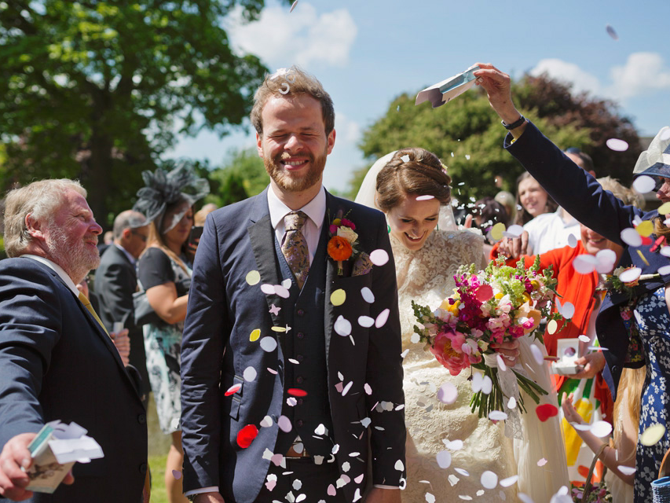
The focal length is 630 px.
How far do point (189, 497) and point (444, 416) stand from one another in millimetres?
1339

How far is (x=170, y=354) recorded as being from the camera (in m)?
5.05

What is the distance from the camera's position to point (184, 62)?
17914 mm

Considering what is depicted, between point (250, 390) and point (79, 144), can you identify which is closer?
point (250, 390)

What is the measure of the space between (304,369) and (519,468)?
1423 mm

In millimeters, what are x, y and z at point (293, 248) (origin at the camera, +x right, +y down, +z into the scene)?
(-176, -12, 2657)

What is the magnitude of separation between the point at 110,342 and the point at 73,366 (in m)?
0.25

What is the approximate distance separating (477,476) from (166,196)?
3.49 m

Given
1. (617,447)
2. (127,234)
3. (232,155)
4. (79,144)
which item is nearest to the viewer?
(617,447)

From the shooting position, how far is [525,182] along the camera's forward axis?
6282 mm

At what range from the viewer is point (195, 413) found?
8.26ft

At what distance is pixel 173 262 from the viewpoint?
16.5 feet

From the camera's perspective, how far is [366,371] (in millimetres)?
2715

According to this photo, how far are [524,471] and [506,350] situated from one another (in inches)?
27.1

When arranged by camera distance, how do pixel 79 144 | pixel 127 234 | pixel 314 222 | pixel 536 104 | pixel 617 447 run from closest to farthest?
pixel 314 222 → pixel 617 447 → pixel 127 234 → pixel 79 144 → pixel 536 104

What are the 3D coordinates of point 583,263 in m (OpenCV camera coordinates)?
(0.98, 0.05, 2.47)

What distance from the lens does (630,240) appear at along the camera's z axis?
2560 mm

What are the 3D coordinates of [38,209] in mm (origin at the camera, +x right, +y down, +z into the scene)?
(-1259, -179, 2672)

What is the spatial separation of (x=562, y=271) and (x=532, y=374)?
1436 millimetres

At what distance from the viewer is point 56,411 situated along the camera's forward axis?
91.5 inches

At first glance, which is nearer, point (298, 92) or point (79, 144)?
point (298, 92)

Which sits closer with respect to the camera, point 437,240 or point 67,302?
point 67,302

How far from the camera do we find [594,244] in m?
4.35
